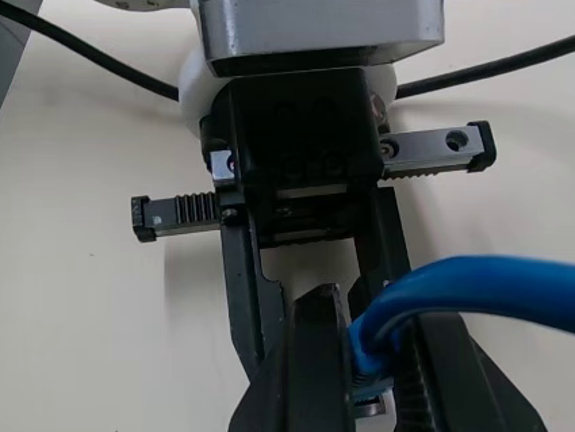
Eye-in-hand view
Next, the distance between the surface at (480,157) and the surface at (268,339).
Approx. 7.8 centimetres.
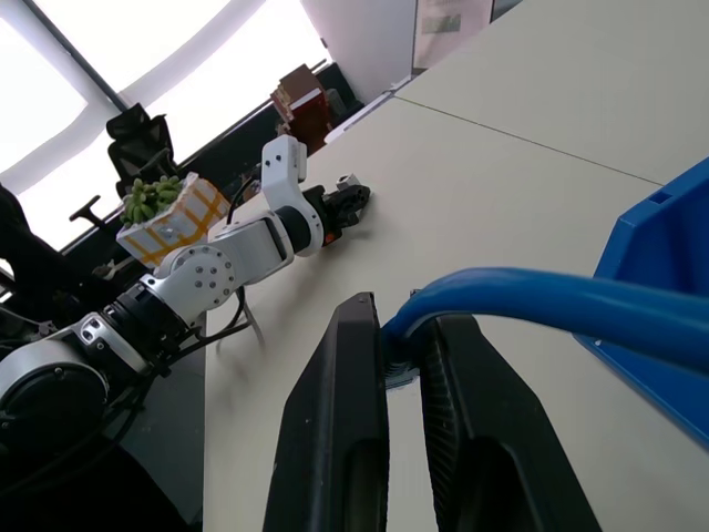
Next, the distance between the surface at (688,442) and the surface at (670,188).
Approx. 11.9 centimetres.
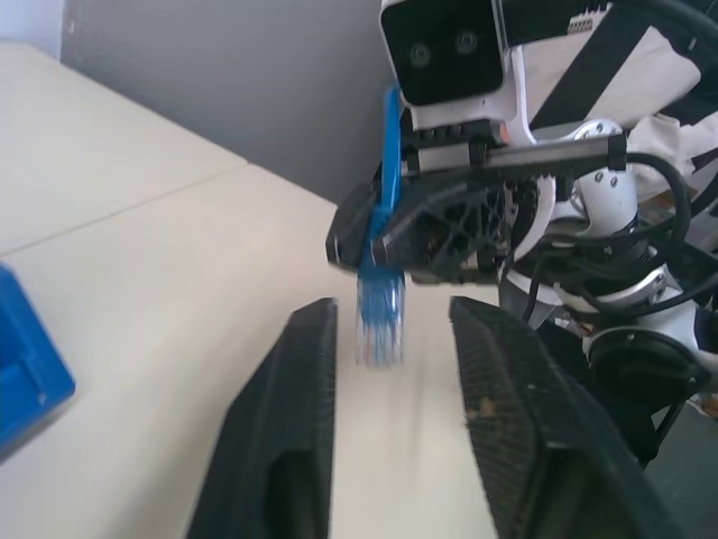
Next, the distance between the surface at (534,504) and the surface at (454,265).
Approx. 10.2 centimetres.
